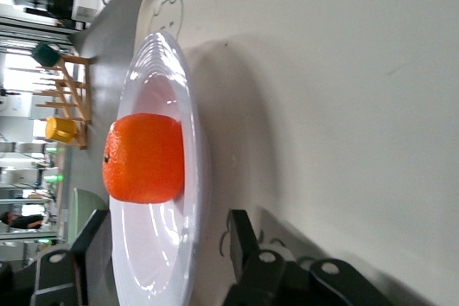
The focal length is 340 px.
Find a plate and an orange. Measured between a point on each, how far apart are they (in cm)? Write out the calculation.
Plate: pixel (156, 236), depth: about 28.5 cm
Orange: pixel (143, 167), depth: about 22.3 cm
Difference across the image: about 7.0 cm
Depth difference = 28.5 - 22.3 = 6.2 cm
Total distance = sqrt(difference across the image^2 + depth difference^2) = sqrt(7.0^2 + 6.2^2) = 9.4 cm
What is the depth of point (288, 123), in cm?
15.4
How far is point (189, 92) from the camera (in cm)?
16.6
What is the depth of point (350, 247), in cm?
11.7
